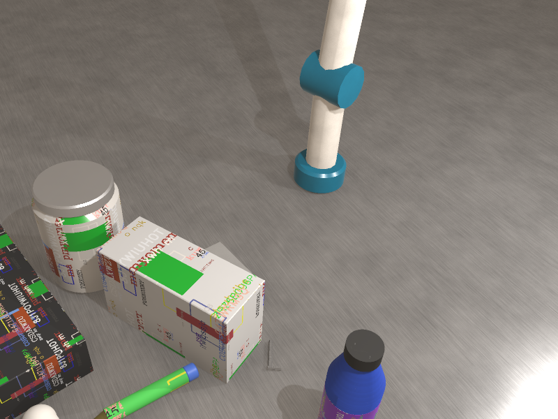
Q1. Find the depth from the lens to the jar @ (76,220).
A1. 22.3 inches

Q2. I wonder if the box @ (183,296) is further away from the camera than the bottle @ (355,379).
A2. yep

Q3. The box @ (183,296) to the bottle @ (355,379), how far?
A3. 7.0 inches

